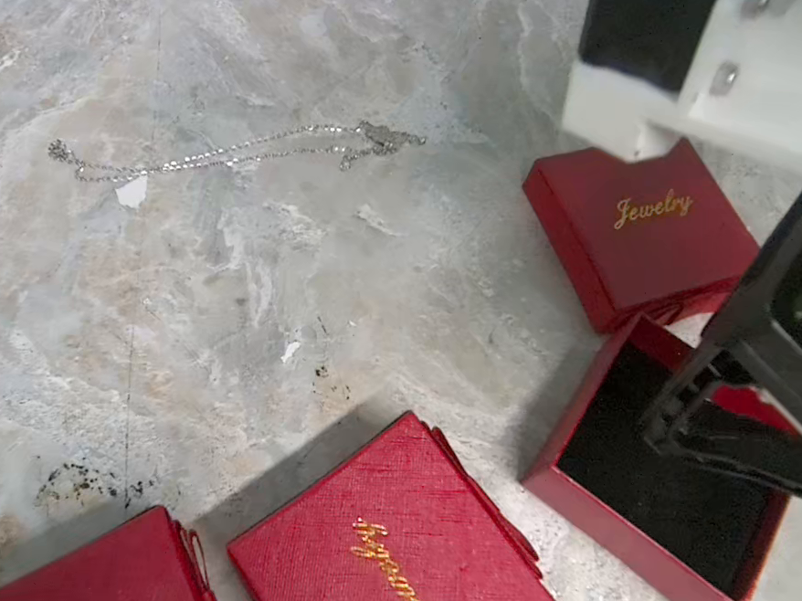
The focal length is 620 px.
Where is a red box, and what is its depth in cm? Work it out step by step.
Position in the image: (648, 235)
Edges: (563, 267), (719, 188)
Apparent size = √((719 - 563)² + (267 - 188)²) = 175 px
Physical size ≈ 8.8 cm
Depth = focal length × physical size / apparent size = 620 × 8.8 / 175 = 31.2 cm
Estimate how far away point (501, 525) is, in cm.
22.4
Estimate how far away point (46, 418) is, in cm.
26.2
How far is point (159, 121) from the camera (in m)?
0.326
